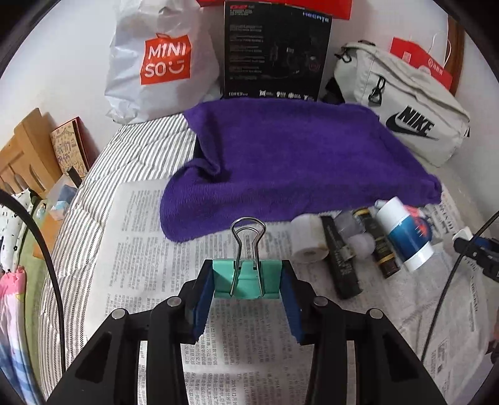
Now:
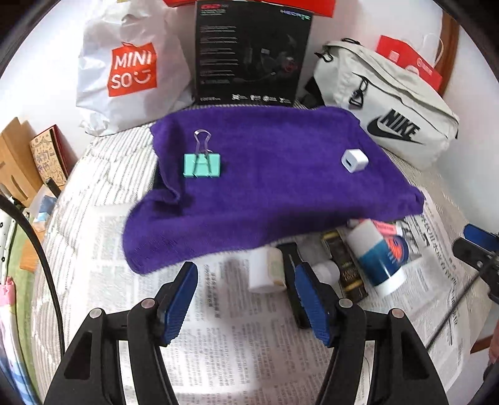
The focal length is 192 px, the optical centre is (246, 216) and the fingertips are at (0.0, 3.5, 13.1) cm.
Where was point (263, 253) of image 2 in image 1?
[305, 220]
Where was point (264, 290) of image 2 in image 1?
[305, 259]
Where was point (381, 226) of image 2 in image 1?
[404, 208]
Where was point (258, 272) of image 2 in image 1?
[302, 236]
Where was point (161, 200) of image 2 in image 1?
[203, 168]
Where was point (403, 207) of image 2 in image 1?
[424, 193]
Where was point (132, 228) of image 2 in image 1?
[172, 193]
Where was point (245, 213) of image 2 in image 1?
[284, 186]
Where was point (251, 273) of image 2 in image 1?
[294, 240]
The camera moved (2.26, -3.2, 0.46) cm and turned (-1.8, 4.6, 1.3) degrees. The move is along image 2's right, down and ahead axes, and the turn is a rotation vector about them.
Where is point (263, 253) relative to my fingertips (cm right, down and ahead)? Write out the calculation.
In image 1: (305, 220)
Lens distortion: small
Corrected for the turn = (305, 220) rotated by (1.8, -4.6, -1.3) degrees = (289, 213)
Shift in y = 213 − 253 = -40 px
Pixels from centre = 213 − 216 = -3 px
Depth = (focal length × move down − pixels from centre × move ahead) / shift = (192 × (-3.2) − (-3) × 0.46) / (-40) = (-614.4 − (-1.38)) / (-40) = -613.02 / (-40) = 15.3 cm
Right of the camera ≈ 1.4 cm
Down from the camera ≈ 3.1 cm
From the fingertips = (right, down, depth) − fingertips = (1.4, 3.1, 15.3) − (0.0, 3.5, 13.1) = (1.4, -0.4, 2.2) cm
Would the fingertips close on that exact spot? no
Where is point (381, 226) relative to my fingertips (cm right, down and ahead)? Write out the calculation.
In image 1: (404, 208)
Lens distortion: too large to triangulate
Estimated depth ≈ 18.8 cm
Right of the camera ≈ 16.1 cm
Down from the camera ≈ 1.2 cm
From the fingertips = (right, down, depth) − fingertips = (16.1, 1.2, 18.8) − (0.0, 3.5, 13.1) = (16.1, -2.3, 5.7) cm
Would the fingertips close on that exact spot? no
